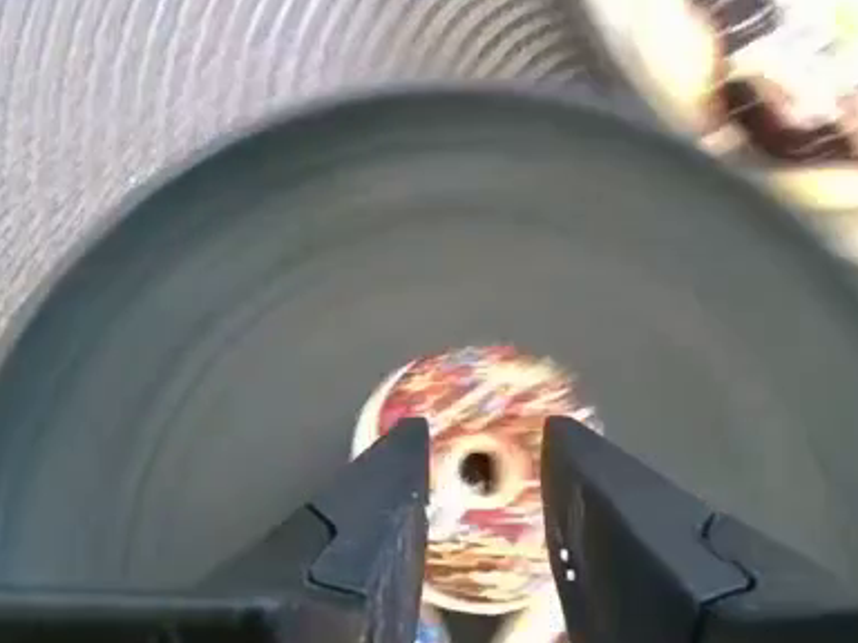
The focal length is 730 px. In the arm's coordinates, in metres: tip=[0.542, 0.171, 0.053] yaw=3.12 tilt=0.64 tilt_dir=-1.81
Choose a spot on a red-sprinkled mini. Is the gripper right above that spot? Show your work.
Red-sprinkled mini: pixel (474, 405)
Spot straight below the gripper: (448, 465)
Error right in the image ≈ 0.006 m
Error up in the image ≈ 0.011 m
Image right, in the arm's axes = (cos(yaw), sin(yaw)) = (cos(3.12), sin(3.12)) = (-1.000, 0.022)
Image up, in the arm's axes = (-sin(yaw), cos(yaw)) = (-0.022, -1.000)
Move = error right × image right + error up × image up = 0.006 × (-1.000, 0.022) + 0.011 × (-0.022, -1.000) = (-0.006, -0.011) m
Target = tip + move = (0.542, 0.171) + (-0.006, -0.011) = (0.536, 0.160) m
Length of the move = √((-0.006)² + (-0.011)²) = 0.013 m
Lined up (within 0.02 m)? 0.013 < 0.02, so yes
